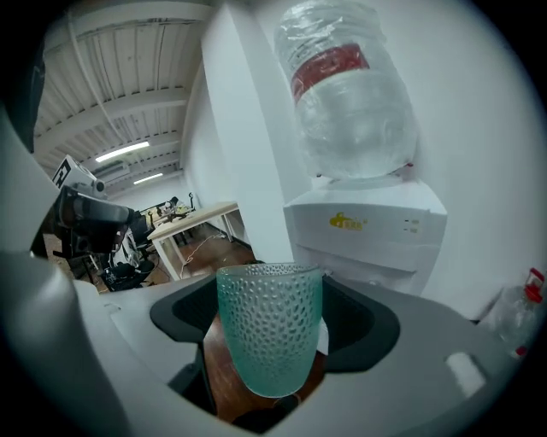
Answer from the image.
From the camera's viewpoint, the closer of the cup seen at column 269, row 329 and the surface at column 192, row 132 is the cup seen at column 269, row 329.
Comparing the surface at column 193, row 250 with the surface at column 384, row 250, the object at greater depth is the surface at column 193, row 250.
From where the picture was taken, the surface at column 229, row 250 is about 196.7 centimetres away.
Of the surface at column 346, row 224 and the surface at column 259, row 290, the one nearer the lens is the surface at column 259, row 290.
The camera's distance to the surface at column 373, row 242 comes out to 18.6 centimetres.
Going straight from the surface at column 193, row 250 to the cup seen at column 269, row 329 covers 281.9 centimetres.
